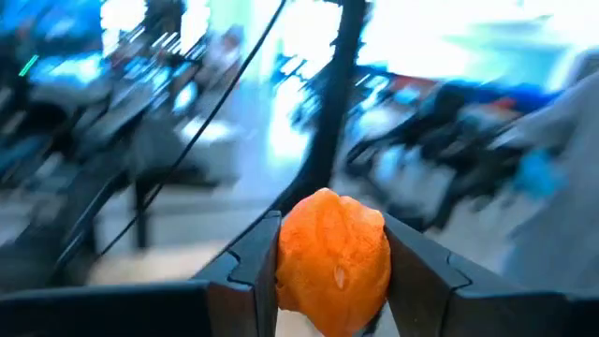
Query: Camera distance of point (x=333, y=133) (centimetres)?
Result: That's 43.7 cm.
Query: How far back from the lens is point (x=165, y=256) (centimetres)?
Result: Somewhere near 55.1 cm.
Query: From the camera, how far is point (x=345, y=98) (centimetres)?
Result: Approximately 42.2 cm.
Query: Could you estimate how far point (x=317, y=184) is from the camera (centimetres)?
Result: Somewhere near 46.2 cm.
